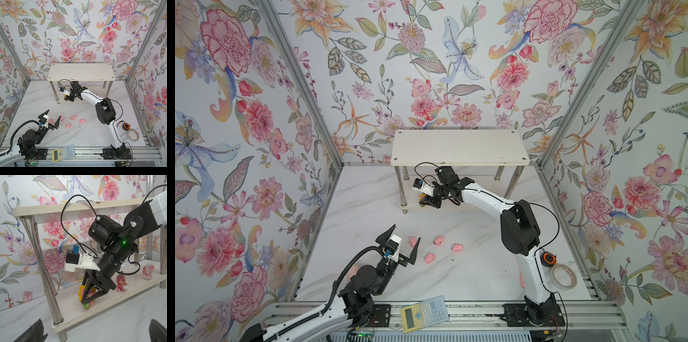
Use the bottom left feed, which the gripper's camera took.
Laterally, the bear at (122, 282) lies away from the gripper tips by four inches to the right.
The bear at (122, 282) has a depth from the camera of fifteen inches.
